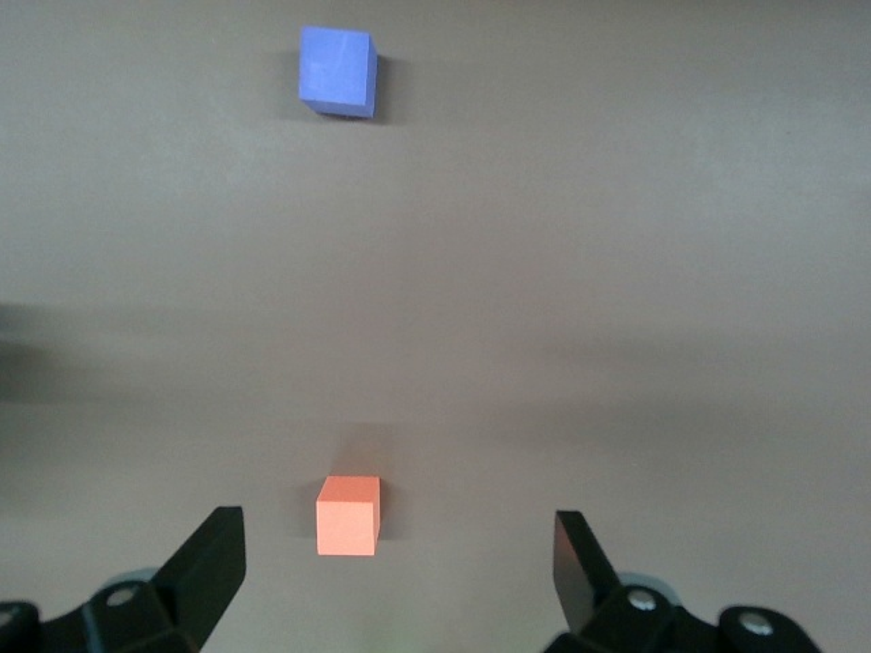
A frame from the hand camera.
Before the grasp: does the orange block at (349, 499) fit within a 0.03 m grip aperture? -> no
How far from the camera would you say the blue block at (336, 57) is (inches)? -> 17.9 in
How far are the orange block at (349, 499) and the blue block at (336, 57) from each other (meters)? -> 0.430 m
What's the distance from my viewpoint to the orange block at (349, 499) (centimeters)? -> 55.8 cm
